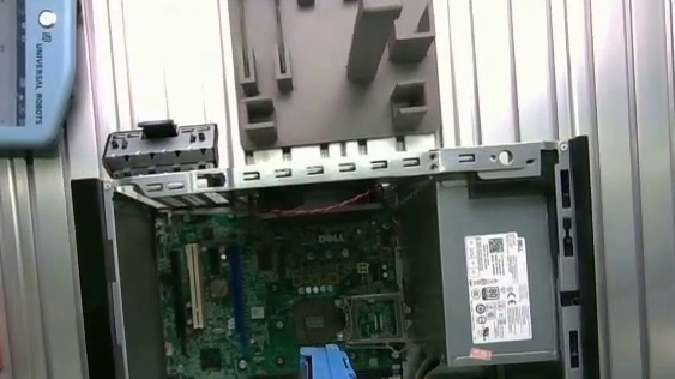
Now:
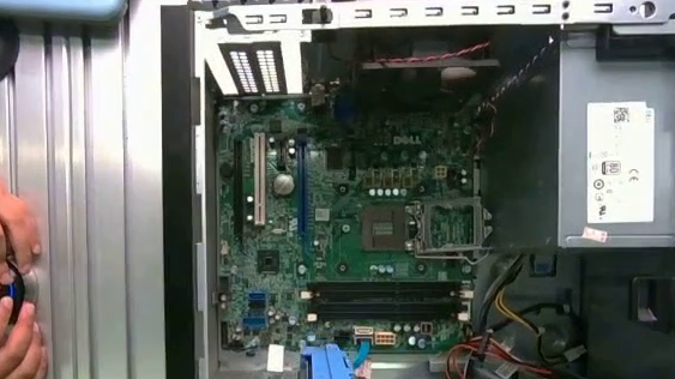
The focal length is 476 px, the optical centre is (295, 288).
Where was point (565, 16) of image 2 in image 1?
[433, 166]
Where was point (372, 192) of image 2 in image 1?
[301, 290]
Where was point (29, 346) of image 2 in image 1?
out of view
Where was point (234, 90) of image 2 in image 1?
[164, 206]
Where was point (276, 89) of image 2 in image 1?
[203, 203]
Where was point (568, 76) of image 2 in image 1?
[445, 213]
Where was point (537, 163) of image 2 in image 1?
[432, 282]
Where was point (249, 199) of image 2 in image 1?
[188, 304]
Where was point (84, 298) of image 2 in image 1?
out of view
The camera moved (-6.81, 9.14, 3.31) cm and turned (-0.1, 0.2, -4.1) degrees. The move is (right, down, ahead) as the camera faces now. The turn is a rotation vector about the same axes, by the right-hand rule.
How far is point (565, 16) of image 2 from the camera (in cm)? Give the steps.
Match in image 1: (433, 166)
Lens distortion: small
With the camera's turn undone = (433, 166) rotated by (0.1, -0.2, 4.1) degrees = (440, 175)
Shift in y = 175 - 16 = 159 px
Pixels from centre = 175 - 288 = -113 px
Depth = (focal length * move down - pixels from centre * move ahead) / shift = (476 * 9.14 - (-113) * 3.31) / 159 = (4350.64 - (-374.03)) / 159 = 4724.67 / 159 = 29.7 cm
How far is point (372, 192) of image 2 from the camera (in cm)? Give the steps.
Match in image 1: (301, 290)
Lens distortion: small
With the camera's turn undone = (301, 290) rotated by (0.1, -0.2, 4.1) degrees = (299, 290)
Shift in y = 290 - 192 = 98 px
Pixels from centre = 290 - 288 = 2 px
Depth = (focal length * move down - pixels from centre * move ahead) / shift = (476 * 9.14 - 2 * 3.31) / 98 = (4350.64 - 6.62) / 98 = 4344.02 / 98 = 44.3 cm
